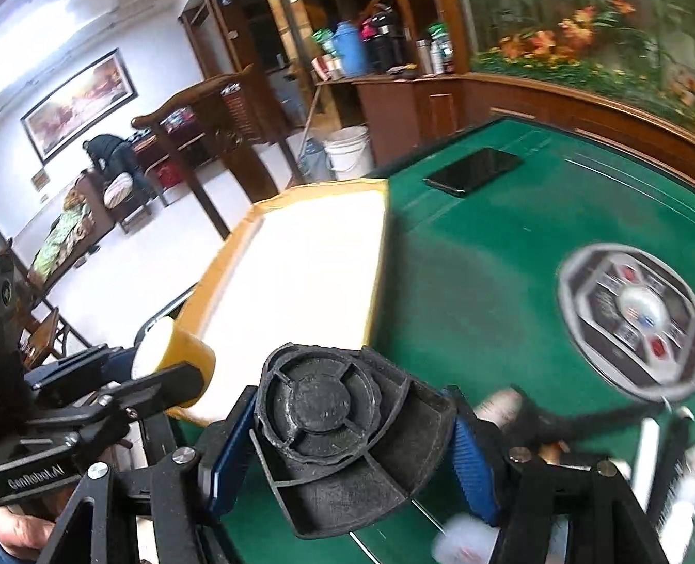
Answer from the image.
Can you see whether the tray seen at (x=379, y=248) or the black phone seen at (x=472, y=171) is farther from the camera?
black phone
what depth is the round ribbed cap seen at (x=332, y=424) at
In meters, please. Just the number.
0.087
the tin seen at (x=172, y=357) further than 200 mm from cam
No.
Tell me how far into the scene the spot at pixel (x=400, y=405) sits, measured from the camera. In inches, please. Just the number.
3.5
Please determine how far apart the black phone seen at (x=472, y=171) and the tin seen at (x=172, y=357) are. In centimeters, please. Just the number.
43.5
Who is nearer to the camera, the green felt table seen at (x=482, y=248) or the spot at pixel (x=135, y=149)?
green felt table seen at (x=482, y=248)
